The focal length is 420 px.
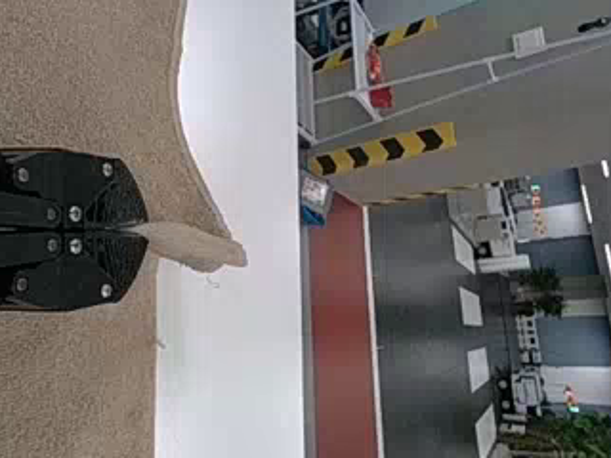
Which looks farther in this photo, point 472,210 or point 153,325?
point 472,210

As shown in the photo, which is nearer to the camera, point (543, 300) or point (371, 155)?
point (371, 155)

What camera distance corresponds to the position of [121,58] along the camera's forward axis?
0.968ft

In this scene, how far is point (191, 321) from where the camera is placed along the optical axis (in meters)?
0.33

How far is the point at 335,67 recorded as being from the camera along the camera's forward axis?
7.827 ft

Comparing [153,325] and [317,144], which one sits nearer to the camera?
[153,325]

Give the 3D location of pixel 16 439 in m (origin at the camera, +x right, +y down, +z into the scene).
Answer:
(-0.149, 0.109, 0.206)

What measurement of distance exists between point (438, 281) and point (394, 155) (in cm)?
314.3

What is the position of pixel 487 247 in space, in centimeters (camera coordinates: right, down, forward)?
(361.6, 36.1, 840.5)

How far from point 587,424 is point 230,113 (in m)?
9.32

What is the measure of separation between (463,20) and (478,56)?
0.763 feet

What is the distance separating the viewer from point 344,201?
9.336 ft

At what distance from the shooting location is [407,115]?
6.923 ft

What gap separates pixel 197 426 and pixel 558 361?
44.730 ft

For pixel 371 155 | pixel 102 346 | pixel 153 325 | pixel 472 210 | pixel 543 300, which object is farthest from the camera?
pixel 543 300

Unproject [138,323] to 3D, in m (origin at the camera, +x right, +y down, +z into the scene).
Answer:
(-0.115, 0.065, 0.279)

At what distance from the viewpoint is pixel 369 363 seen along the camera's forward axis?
9.217ft

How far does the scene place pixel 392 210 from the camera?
3.79 m

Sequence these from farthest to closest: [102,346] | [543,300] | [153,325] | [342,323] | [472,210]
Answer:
[543,300], [472,210], [342,323], [153,325], [102,346]

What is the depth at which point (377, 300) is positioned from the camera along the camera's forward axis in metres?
3.12

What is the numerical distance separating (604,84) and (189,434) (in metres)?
2.05

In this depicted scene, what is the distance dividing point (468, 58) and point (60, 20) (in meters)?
2.11

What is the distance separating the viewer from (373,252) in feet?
10.46
